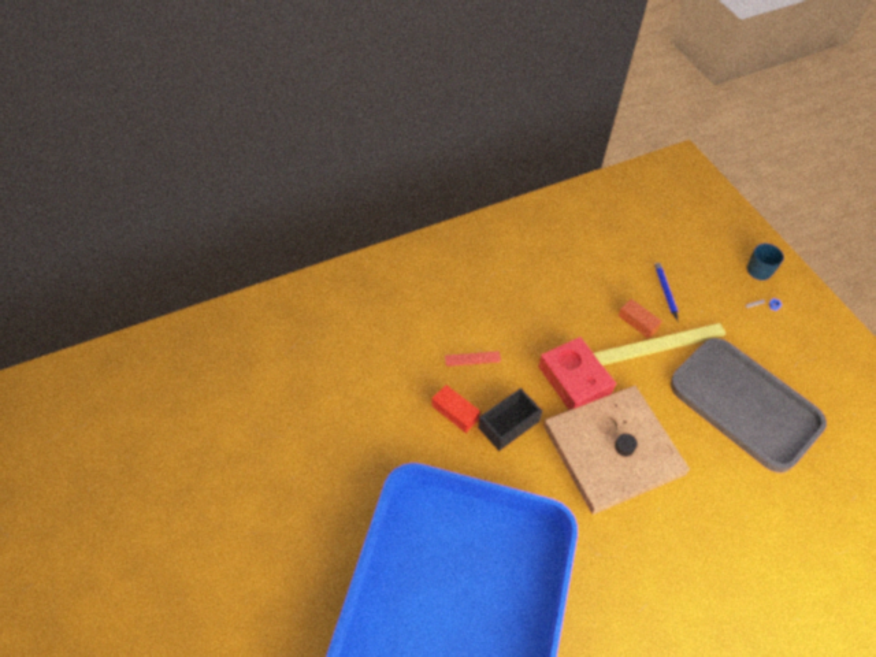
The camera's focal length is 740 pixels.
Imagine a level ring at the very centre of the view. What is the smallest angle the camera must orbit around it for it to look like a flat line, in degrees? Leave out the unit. 56
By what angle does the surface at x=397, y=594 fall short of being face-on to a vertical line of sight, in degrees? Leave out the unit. 0
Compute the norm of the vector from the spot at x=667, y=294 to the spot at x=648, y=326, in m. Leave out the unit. 0.086
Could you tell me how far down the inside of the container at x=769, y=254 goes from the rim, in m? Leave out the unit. 0.038
